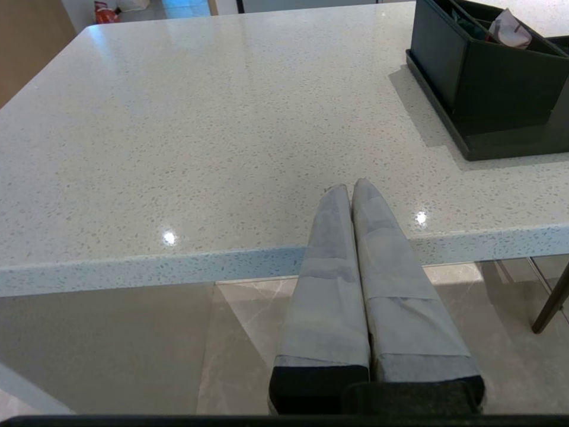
Find the depth of the pale sachet located at 507,29. (in cm) Format: JSON
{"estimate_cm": 35.6}
Find the depth of pixel 522,103. (in cm) Format: JSON
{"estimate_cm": 34.9}
Find the depth of pixel 405,200. (in cm) Format: JSON
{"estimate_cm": 29.7}
Find the depth of pixel 235,353. (in cm) Format: JSON
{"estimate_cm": 111.9}
Find the depth of pixel 410,123. (in cm) Format: JSON
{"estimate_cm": 36.2}
Find the depth of pixel 207,89. (in cm) Format: JSON
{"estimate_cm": 43.7}
What distance separates pixel 204,314 from the pale sachet located at 507,29? (in cm) Format: JSON
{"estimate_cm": 103.3}
